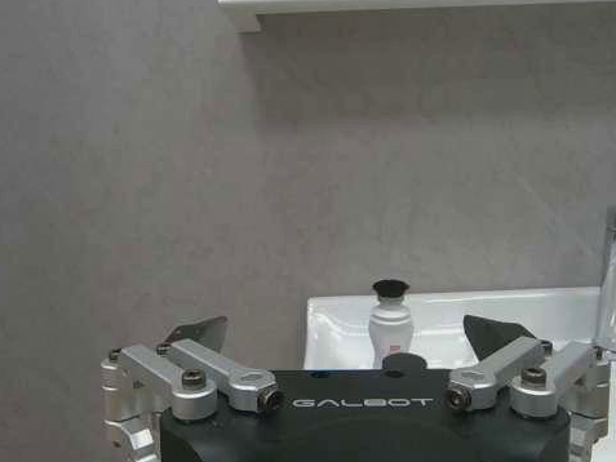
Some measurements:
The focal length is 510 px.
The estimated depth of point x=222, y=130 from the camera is 68 cm.
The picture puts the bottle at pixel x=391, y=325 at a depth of 48 cm.
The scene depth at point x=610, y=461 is 58 cm.
